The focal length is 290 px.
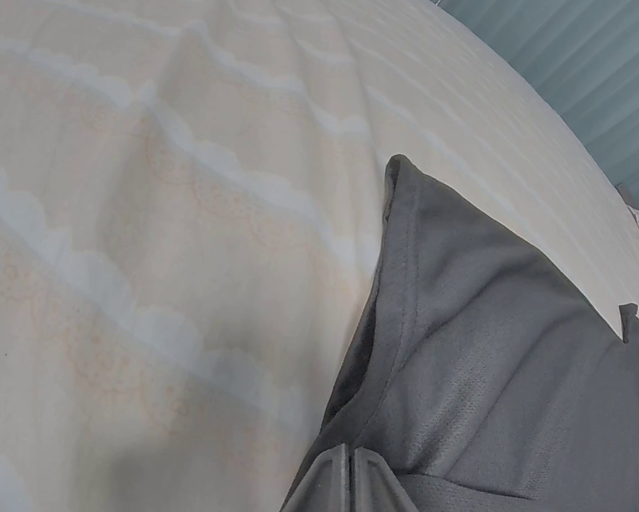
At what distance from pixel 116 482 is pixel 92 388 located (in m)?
0.030

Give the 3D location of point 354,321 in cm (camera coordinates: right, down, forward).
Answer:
(1.4, 2.8, 11.8)

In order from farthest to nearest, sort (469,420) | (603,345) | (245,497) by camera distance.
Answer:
(603,345) > (469,420) > (245,497)

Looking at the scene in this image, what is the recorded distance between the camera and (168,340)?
0.089 meters

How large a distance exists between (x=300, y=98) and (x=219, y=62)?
59 mm

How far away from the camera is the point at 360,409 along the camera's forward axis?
0.092 metres

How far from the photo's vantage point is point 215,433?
0.263 ft

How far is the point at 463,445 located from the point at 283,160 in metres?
0.159

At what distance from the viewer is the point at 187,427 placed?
78 mm

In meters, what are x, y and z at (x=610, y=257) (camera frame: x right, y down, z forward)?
(0.515, -0.022, 0.363)

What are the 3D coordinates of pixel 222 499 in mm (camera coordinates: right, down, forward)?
(-34, 76, 69)

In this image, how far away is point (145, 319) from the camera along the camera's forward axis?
89mm

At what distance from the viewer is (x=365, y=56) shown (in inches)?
9.97

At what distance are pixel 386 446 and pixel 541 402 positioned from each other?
0.118m

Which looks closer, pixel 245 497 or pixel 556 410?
pixel 245 497

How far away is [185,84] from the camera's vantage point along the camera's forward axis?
145 mm

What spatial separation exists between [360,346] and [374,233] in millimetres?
60

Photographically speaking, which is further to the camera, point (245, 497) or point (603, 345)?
point (603, 345)

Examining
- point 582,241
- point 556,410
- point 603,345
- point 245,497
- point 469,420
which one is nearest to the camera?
point 245,497

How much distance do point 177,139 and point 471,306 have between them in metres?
0.169

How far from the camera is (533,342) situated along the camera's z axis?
0.482 ft

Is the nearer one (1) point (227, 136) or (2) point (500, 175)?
(1) point (227, 136)

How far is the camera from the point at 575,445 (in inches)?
4.74
